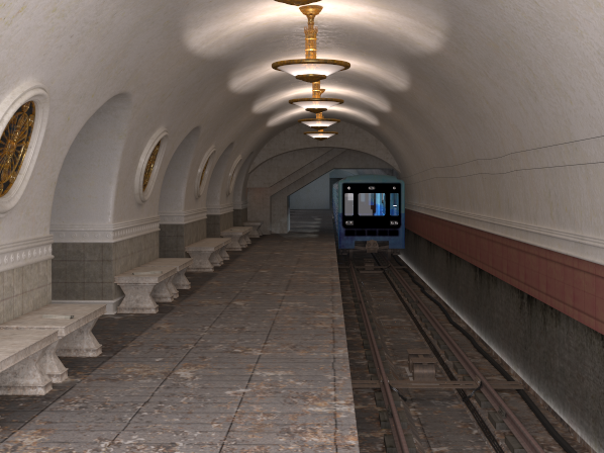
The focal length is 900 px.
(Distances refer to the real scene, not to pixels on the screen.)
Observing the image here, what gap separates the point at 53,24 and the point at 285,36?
641cm

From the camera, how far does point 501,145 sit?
12.5 meters

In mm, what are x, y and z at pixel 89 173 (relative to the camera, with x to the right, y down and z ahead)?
(-2876, -719, 12063)

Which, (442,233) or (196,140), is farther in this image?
(442,233)

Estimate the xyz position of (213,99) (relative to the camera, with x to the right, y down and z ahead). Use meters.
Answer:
(-1.57, -2.25, 15.78)

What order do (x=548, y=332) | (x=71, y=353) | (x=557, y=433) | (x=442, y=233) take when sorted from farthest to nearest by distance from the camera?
(x=442, y=233)
(x=548, y=332)
(x=557, y=433)
(x=71, y=353)

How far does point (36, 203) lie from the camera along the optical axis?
8910 millimetres

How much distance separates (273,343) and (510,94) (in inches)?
158

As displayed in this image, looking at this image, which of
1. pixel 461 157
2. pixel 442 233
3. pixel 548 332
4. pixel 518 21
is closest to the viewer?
pixel 518 21

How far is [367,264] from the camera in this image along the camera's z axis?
101 ft

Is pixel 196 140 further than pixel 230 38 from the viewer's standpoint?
Yes

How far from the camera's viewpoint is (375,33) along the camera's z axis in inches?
496

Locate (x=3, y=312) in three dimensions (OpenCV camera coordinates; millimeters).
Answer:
(-2694, 777, 8098)

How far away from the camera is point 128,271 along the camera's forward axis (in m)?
13.0

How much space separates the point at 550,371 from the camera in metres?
11.2

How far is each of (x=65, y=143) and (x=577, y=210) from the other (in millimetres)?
5437

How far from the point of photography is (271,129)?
27.7 m

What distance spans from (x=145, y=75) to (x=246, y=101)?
8078 millimetres

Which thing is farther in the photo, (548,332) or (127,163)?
(127,163)

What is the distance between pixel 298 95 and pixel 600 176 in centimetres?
1385

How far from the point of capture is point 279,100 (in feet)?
70.7

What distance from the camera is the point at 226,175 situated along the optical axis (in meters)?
24.6

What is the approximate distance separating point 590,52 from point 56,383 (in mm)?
5351
